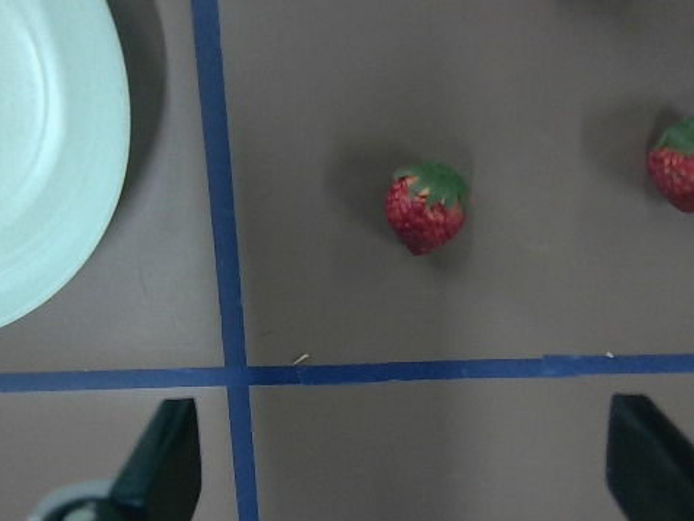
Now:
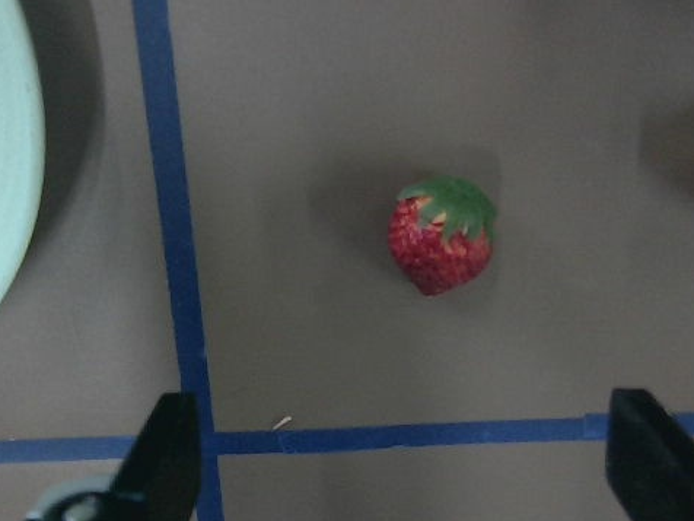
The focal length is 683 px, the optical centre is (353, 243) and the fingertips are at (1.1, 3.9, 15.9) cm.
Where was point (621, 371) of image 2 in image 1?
[573, 320]
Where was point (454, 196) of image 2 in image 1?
[435, 175]
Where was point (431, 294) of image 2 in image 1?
[418, 253]
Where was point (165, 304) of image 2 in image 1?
[211, 261]
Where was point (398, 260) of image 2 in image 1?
[393, 225]
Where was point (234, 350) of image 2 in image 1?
[263, 299]
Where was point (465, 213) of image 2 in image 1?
[444, 188]
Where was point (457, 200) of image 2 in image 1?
[437, 178]
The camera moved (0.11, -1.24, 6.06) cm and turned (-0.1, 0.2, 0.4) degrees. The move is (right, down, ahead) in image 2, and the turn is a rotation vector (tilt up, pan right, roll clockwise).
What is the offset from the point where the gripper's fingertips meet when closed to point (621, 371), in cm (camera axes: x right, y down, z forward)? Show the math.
Match in image 1: (573, 320)
Lens distortion: small
With the camera's turn undone = (573, 320) rotated by (0.1, -0.2, -0.4) degrees = (571, 317)
Shift in y = 317 - 371 = -54 px
Pixels from centre = 317 - 243 = 74 px
Depth = (focal length * move down - pixels from centre * move ahead) / shift = (683 * (-1.24) - 74 * 6.06) / (-54) = (-846.92 - 448.44) / (-54) = -1295.36 / (-54) = 24.0 cm
Right of the camera = (x - centre x) * depth / focal length = (621 - 353) * 24.0 / 683 = 9.4 cm
Down from the camera = (y - centre y) * depth / focal length = (371 - 243) * 24.0 / 683 = 4.5 cm
Offset = (right, down, depth) - fingertips = (9.4, 4.5, 24.0) - (1.1, 3.9, 15.9) = (8.3, 0.6, 8.1) cm
Would closing now pinch that exact spot? no
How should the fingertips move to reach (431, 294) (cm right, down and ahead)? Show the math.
Match in image 1: (418, 253)
Lens distortion: small
With the camera's turn undone = (418, 253) rotated by (0.1, -0.2, -0.4) degrees = (416, 251)
Shift in y = 251 - 294 = -43 px
Pixels from centre = 251 - 243 = 8 px
Depth = (focal length * move down - pixels from centre * move ahead) / shift = (683 * (-1.24) - 8 * 6.06) / (-43) = (-846.92 - 48.48) / (-43) = -895.4 / (-43) = 20.8 cm
Right of the camera = (x - centre x) * depth / focal length = (431 - 353) * 20.8 / 683 = 2.4 cm
Down from the camera = (y - centre y) * depth / focal length = (294 - 243) * 20.8 / 683 = 1.6 cm
Offset = (right, down, depth) - fingertips = (2.4, 1.6, 20.8) - (1.1, 3.9, 15.9) = (1.3, -2.3, 4.9) cm
Would closing now pinch that exact spot? no
